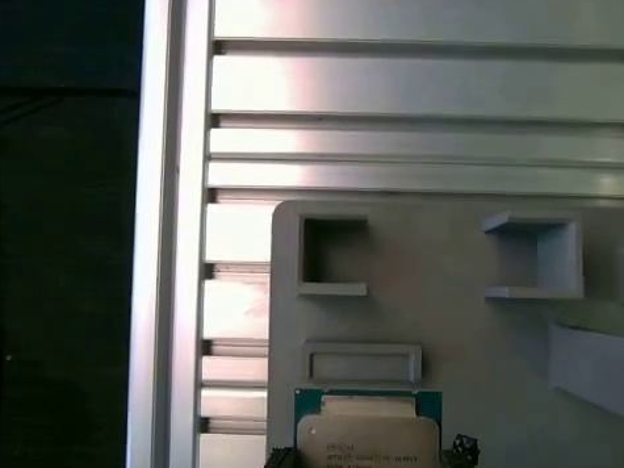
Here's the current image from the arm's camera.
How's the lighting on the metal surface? It's uneven, with bright glare on parts of the metal and dimmer areas elsewhere.
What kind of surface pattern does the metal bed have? Parallel horizontal grooves
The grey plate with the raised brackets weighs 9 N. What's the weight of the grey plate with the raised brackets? The grey plate weighs 9 N.
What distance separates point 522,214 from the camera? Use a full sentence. Relative to the camera, point 522,214 sits at a depth of 223 millimetres.
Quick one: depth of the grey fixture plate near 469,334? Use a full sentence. From where the picture was taken, the grey fixture plate near 469,334 is about 257 millimetres away.
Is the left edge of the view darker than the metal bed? Yes, much darker
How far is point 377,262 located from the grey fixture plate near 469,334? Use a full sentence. Point 377,262 and the grey fixture plate near 469,334 are 59 millimetres apart.
